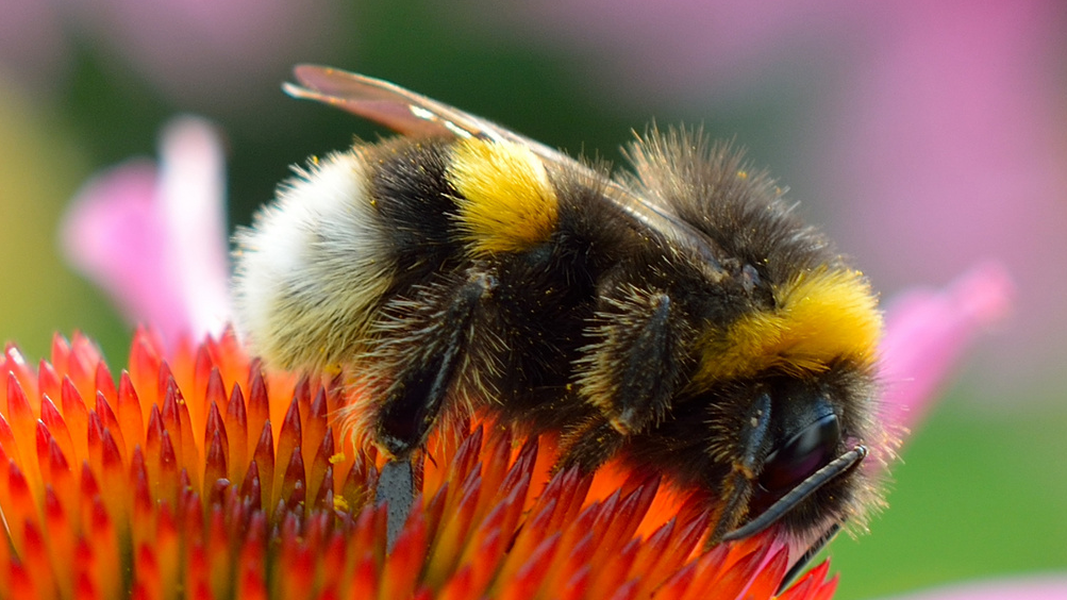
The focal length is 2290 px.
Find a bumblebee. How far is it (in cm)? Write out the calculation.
Location: (572, 305)
Endpoints: (263, 207), (873, 402)
Span in pixels = sqrt((873 - 263)**2 + (402 - 207)**2) = 640 px
Physical span ~ 1.8 cm
Depth = focal length * physical span / span in pixels = 2290 * 1.8 / 640 = 6.4 cm
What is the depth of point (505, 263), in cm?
6.3
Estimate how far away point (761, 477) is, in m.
0.06
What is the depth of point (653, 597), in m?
0.06
